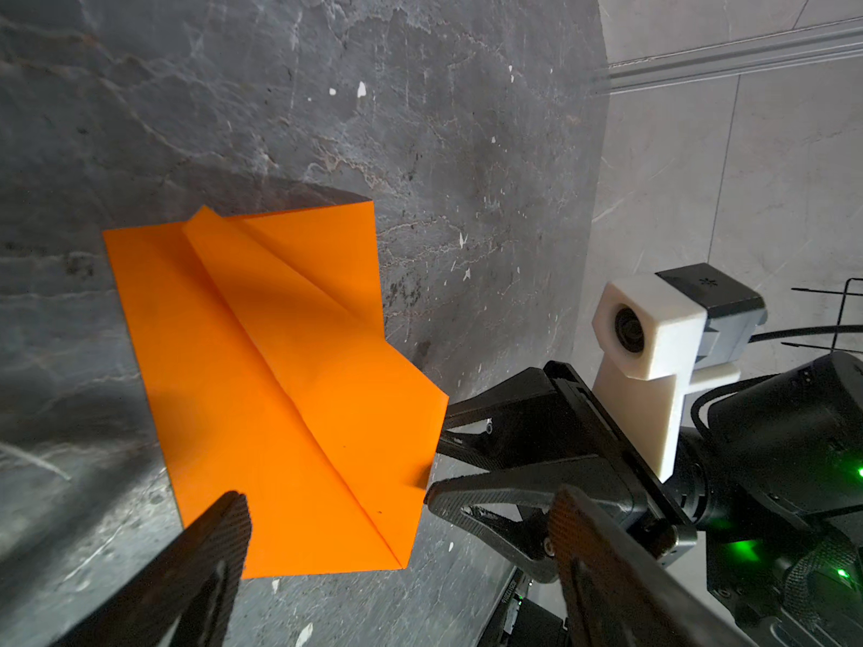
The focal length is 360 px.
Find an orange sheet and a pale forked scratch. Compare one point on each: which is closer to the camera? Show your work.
Orange sheet: pixel (300, 416), depth ≈ 12.6 cm
Pale forked scratch: pixel (5, 448), depth ≈ 7.4 cm
Depths: 7.4 < 12.6
Answer: pale forked scratch
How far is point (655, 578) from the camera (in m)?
0.06
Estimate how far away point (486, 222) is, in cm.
25.9
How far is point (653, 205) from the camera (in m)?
0.65
